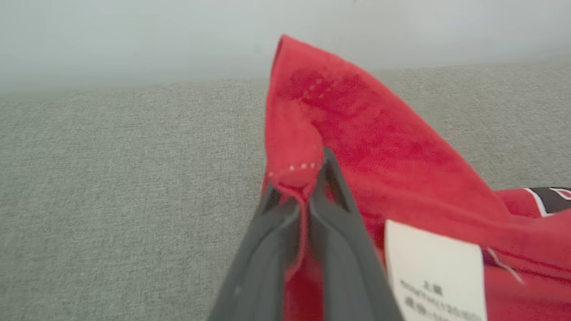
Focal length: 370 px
camera-to-spot at pixel 238,230 distance: 7.2 inches
the spot at pixel 453,80 depth value: 11.4 inches
foreground pick, the spot at pixel 236,187 vs the spot at pixel 218,24: the spot at pixel 236,187
nearer item, the spot at pixel 7,213 vs the spot at pixel 42,292: the spot at pixel 42,292
distance camera to the spot at pixel 84,226: 7.3 inches
